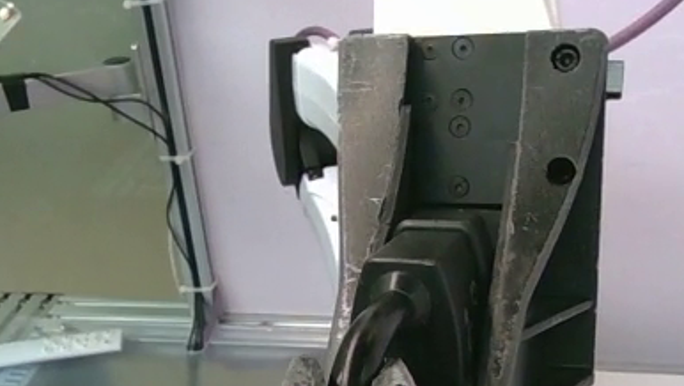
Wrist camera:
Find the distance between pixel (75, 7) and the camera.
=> Roughly 73.5 centimeters from the viewpoint.
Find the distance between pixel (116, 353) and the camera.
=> Roughly 84.4 centimeters from the viewpoint.
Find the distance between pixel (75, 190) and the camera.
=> Roughly 122.8 centimeters from the viewpoint.
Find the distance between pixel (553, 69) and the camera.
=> Roughly 20.3 centimeters from the viewpoint.
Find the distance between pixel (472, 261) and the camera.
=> Roughly 17.6 centimeters from the viewpoint.
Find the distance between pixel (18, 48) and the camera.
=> Roughly 76.6 centimeters from the viewpoint.
